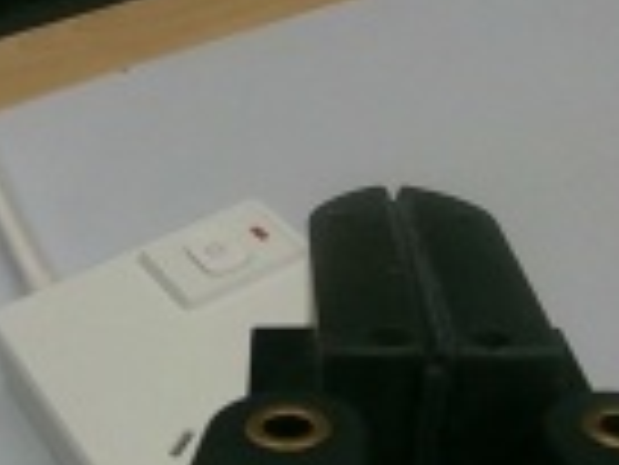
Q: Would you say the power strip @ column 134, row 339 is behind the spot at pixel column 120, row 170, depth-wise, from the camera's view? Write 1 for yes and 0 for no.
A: 0
